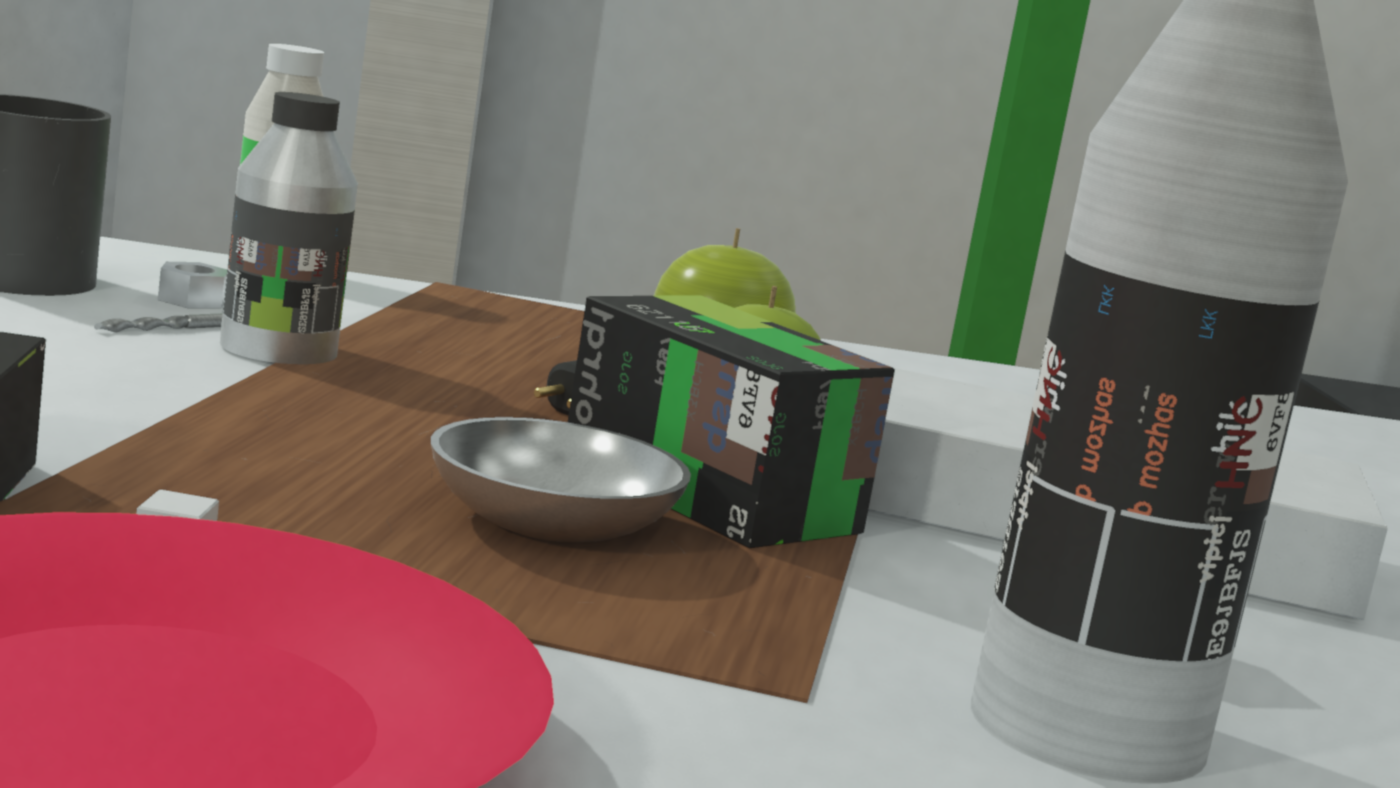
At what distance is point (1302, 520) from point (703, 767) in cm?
33.9

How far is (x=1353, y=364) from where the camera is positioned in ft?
11.559

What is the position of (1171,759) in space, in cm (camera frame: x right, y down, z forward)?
(14.3, 11.1, 57.9)

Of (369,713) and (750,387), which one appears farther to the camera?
(750,387)

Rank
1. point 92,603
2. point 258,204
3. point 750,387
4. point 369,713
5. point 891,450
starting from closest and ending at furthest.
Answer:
point 369,713
point 92,603
point 750,387
point 891,450
point 258,204

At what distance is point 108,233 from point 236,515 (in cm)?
407.3

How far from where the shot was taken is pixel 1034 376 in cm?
115.3

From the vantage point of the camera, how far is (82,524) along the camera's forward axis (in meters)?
0.584

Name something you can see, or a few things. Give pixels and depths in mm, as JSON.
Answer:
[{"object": "bowl", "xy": [558, 470], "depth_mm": 756}, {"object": "box", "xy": [738, 413], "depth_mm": 732}]

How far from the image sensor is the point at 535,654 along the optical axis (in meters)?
0.538

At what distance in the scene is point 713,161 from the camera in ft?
12.912

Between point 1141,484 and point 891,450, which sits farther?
point 891,450

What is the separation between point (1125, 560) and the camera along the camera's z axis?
561mm

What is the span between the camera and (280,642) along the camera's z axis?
562mm

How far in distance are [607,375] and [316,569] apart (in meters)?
0.225

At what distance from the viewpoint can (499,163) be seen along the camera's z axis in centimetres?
412.3

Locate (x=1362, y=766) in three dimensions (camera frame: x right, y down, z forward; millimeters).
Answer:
(215, 121, 620)

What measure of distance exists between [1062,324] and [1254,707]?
175 mm
